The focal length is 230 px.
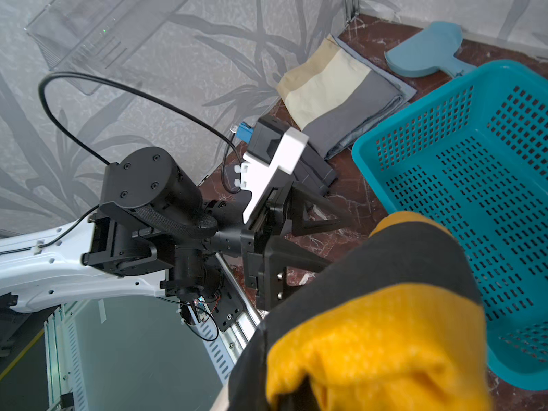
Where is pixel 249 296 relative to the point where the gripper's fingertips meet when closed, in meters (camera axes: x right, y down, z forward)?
(-0.052, 0.130, 0.398)

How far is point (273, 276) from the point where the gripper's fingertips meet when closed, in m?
0.11

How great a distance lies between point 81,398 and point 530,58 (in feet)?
3.96

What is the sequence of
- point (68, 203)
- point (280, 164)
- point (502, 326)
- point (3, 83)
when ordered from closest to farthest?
point (280, 164), point (502, 326), point (3, 83), point (68, 203)

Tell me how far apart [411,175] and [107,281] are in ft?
1.80

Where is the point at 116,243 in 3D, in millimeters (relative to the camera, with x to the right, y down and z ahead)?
(-168, 38, 244)

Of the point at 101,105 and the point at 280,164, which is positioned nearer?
the point at 280,164

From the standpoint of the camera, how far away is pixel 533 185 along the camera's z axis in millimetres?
369

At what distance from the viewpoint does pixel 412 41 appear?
1.827ft

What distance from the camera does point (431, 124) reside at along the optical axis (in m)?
0.41

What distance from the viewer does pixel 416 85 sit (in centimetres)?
51.9

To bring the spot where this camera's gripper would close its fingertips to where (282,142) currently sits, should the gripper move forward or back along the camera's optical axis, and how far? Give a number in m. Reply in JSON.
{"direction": "forward", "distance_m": 0.113}

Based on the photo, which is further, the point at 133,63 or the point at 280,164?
the point at 133,63

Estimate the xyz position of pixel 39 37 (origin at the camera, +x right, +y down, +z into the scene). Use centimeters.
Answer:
(-39.4, -26.3, 38.6)

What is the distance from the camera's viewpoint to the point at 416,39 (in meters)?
0.56

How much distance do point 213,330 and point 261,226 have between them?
1.214 ft

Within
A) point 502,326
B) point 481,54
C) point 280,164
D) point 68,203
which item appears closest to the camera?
point 280,164

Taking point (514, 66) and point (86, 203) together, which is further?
point (86, 203)

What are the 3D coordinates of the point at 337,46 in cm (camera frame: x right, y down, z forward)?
(16.3, -38.3, 59.7)

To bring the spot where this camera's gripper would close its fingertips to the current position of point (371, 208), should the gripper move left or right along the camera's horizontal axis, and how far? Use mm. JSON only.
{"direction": "right", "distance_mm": 193}

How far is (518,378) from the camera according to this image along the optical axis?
23.5 cm

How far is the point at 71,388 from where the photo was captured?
0.59m

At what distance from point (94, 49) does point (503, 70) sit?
70.0 centimetres

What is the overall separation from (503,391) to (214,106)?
75.8 centimetres

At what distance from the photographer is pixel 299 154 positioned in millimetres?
211

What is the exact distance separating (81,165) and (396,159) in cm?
68.9

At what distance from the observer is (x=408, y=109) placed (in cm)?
39.3
